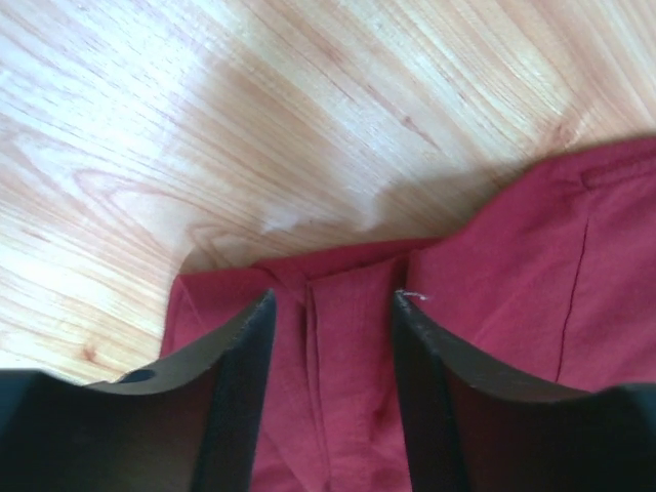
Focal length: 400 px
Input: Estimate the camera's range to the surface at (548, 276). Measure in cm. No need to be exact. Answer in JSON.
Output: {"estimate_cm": 18}
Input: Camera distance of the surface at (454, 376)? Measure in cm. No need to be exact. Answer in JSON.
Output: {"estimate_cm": 7}
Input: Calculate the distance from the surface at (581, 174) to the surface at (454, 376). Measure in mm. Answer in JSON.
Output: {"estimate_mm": 139}
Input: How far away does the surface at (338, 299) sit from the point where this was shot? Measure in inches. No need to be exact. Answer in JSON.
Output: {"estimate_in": 7}
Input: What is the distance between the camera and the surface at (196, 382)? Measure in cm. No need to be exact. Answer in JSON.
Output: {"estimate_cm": 7}
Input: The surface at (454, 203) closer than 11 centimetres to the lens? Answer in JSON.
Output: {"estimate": false}
